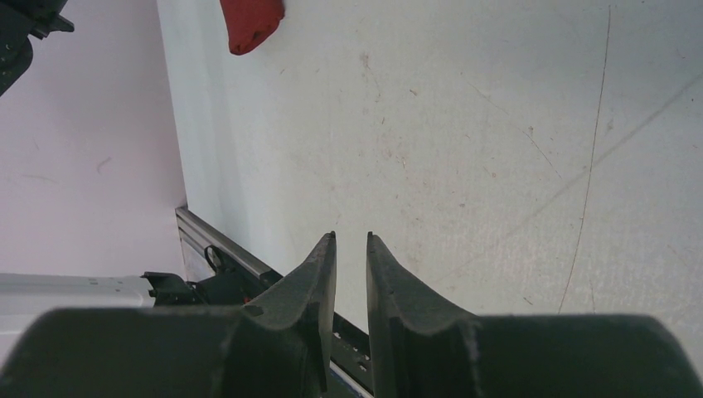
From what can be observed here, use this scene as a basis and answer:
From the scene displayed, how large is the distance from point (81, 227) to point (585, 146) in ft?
2.65

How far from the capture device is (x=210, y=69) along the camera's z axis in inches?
19.92

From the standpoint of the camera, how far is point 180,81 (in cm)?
60.4

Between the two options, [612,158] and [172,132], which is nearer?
[612,158]

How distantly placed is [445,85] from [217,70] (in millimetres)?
365

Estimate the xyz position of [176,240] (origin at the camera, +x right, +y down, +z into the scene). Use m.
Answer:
(-0.403, 0.094, 0.804)

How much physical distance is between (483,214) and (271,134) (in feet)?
0.90

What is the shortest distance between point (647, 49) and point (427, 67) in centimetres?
12.3

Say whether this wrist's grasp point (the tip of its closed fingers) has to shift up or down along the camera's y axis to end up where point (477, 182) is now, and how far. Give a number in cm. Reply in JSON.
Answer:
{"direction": "up", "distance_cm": 2.8}

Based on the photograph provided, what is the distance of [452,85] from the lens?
0.785 ft

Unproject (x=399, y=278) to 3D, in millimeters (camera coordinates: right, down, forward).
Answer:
(12, 21, 96)

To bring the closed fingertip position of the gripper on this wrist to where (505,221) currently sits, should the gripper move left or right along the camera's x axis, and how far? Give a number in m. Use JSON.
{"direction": "right", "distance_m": 0.100}

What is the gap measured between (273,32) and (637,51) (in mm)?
318

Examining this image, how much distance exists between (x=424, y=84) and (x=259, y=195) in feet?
0.98

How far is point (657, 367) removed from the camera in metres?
0.03

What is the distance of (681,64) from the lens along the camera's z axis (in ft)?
0.51

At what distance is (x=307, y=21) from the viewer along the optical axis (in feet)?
1.08

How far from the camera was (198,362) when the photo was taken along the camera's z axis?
3.0 cm

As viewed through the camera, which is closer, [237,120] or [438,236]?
[438,236]

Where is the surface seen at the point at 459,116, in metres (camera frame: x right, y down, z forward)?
(0.071, -0.056, 0.240)

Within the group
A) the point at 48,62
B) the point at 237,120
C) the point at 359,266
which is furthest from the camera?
the point at 48,62

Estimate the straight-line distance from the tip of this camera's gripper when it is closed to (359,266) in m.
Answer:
0.21

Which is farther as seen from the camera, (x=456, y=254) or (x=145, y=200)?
(x=145, y=200)

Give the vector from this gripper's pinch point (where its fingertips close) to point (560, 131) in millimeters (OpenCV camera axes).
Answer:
(116, -55, 48)

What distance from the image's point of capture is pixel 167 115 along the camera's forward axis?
725mm

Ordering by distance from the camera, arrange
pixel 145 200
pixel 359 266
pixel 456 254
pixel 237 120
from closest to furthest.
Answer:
1. pixel 456 254
2. pixel 359 266
3. pixel 237 120
4. pixel 145 200

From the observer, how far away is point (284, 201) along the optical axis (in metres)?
0.43
